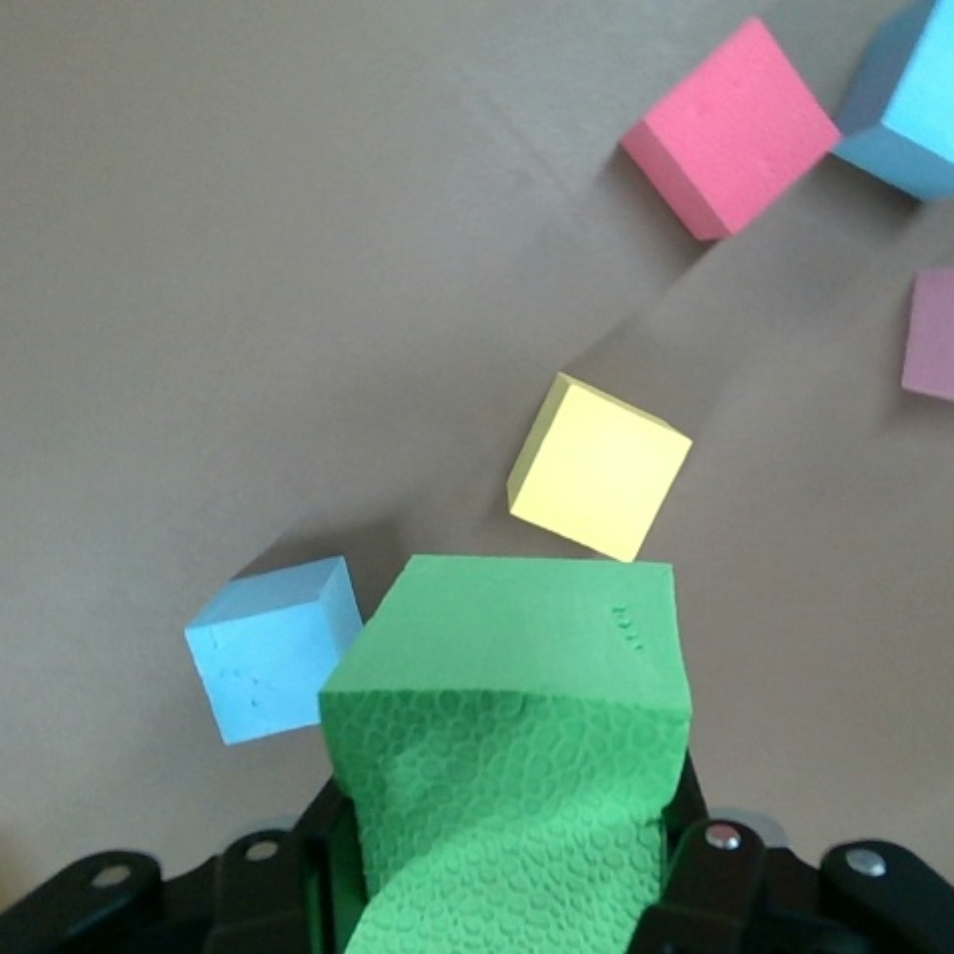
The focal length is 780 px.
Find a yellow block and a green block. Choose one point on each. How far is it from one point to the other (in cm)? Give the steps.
Yellow block: at (597, 466), depth ~ 33.8 cm
Green block: at (505, 707), depth ~ 12.1 cm
Gap across the image ~ 4.8 cm
Depth gap = 33.8 - 12.1 = 21.7 cm
Straight-line distance = sqrt(gap across the image**2 + depth gap**2) = sqrt(4.8**2 + 21.7**2) = 22.2 cm
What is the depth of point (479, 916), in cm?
12.6
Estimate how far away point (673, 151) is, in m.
0.313
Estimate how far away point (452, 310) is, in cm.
37.2
